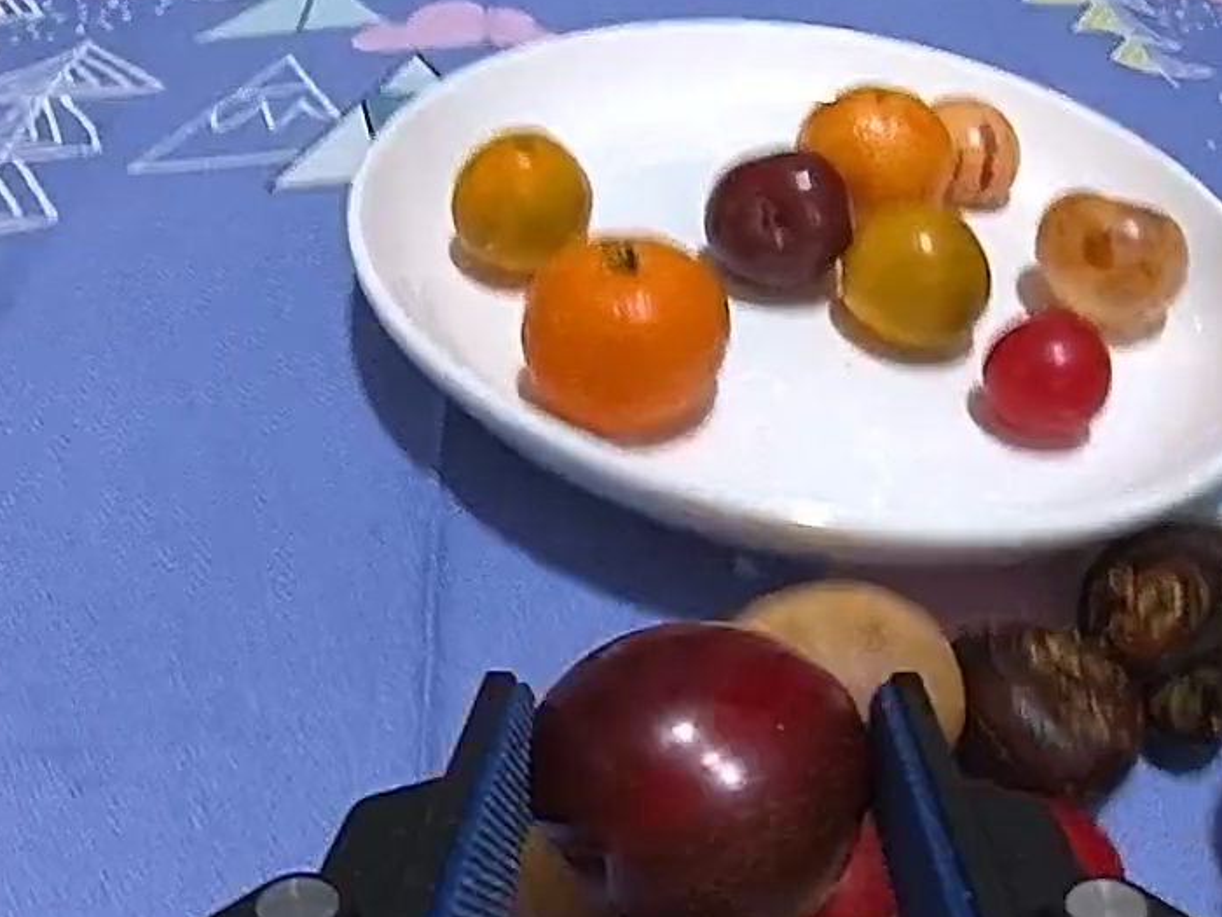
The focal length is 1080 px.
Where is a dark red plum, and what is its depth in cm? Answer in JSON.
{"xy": [702, 788], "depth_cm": 10.8}
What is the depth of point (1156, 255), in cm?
27.2
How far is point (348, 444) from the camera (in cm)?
24.6
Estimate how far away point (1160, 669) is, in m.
0.191
